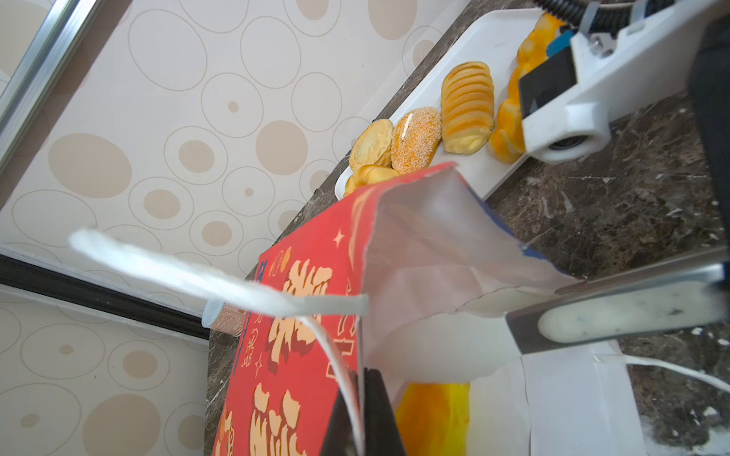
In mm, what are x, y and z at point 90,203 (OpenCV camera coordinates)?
(-486, -42, 486)

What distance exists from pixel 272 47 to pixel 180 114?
0.643 ft

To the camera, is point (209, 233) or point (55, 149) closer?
point (55, 149)

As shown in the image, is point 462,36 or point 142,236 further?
point 142,236

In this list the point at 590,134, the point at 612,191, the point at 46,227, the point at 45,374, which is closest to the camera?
the point at 590,134

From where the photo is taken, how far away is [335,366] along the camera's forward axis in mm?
81

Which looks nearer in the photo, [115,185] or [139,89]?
[139,89]

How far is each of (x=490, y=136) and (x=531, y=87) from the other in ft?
0.627

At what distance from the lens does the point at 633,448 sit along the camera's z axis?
16.9 cm

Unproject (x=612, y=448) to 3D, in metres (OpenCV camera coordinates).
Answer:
(0.151, 0.126, 0.173)

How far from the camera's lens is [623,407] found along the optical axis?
0.178 metres

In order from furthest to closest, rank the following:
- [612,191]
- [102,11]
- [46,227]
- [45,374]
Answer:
[46,227], [45,374], [102,11], [612,191]

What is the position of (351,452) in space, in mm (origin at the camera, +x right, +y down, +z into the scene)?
(-3, 48, 64)

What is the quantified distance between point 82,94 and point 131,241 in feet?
0.816

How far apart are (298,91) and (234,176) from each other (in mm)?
204

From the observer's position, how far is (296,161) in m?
0.597

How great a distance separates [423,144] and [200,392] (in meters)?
0.625

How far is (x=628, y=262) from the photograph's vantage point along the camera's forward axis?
212 millimetres

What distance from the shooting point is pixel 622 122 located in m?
0.261

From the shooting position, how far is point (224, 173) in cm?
55.2

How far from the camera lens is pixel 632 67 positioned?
0.121 metres

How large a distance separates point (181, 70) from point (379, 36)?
362 millimetres

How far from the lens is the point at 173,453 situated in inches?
18.18
